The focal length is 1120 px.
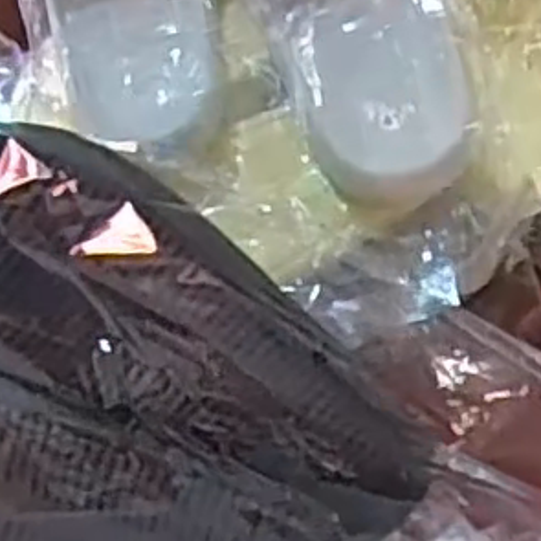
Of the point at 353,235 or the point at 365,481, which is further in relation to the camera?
the point at 353,235

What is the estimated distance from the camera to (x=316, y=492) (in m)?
0.518

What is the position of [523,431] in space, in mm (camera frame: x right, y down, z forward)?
(118, 75, 526)

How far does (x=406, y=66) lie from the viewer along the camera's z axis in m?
0.596

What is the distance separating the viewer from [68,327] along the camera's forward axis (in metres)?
0.514

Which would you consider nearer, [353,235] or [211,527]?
[211,527]

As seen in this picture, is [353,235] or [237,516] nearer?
[237,516]

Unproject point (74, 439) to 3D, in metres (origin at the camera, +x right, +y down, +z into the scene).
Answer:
(-0.090, 0.078, 0.519)

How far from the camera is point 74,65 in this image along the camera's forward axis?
627 mm

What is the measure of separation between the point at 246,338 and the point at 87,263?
0.264 feet

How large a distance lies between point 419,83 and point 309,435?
0.645 feet

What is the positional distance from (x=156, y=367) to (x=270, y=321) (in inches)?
2.22

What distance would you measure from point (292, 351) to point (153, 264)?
0.249 feet

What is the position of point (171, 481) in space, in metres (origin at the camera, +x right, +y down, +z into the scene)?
(-0.045, 0.096, 0.516)

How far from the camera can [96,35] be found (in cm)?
63.1

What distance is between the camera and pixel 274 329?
0.521 metres

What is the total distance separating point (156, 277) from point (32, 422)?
89 millimetres

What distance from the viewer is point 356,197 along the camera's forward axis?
60.5 cm

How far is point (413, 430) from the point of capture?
52.7 centimetres

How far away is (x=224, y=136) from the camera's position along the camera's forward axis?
1.950 feet

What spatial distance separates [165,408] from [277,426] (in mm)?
52
